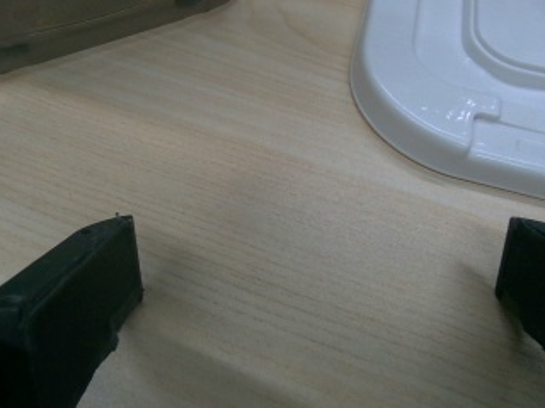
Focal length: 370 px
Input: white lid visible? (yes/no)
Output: yes
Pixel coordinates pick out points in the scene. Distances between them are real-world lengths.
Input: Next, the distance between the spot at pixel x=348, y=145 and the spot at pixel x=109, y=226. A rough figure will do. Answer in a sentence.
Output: They're about 3in apart.
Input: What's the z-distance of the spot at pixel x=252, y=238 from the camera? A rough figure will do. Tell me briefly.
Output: 4in, roughly.
